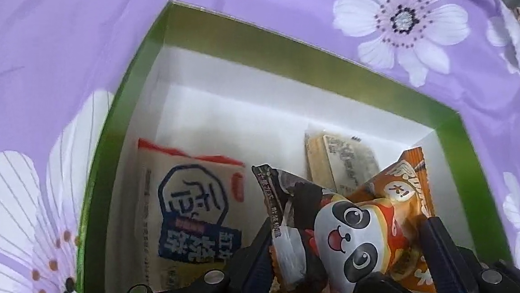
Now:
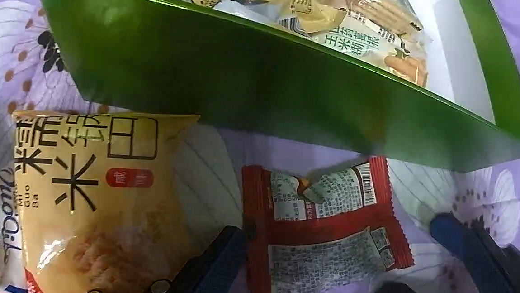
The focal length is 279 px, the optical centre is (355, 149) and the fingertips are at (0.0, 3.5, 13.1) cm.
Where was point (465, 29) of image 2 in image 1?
[444, 166]
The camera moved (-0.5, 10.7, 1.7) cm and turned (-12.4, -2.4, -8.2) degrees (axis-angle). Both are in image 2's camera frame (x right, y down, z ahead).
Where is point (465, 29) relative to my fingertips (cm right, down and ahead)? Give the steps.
Same point in image 1: (444, 166)
Lens distortion: too large to triangulate
Estimated depth ≈ 24.5 cm
Right of the camera ≈ 11.0 cm
Down from the camera ≈ -12.0 cm
From the fingertips = (right, down, depth) - fingertips = (11.0, -12.0, 24.5) - (0.0, 3.5, 13.1) = (11.0, -15.5, 11.4) cm
Would the fingertips close on that exact spot? no
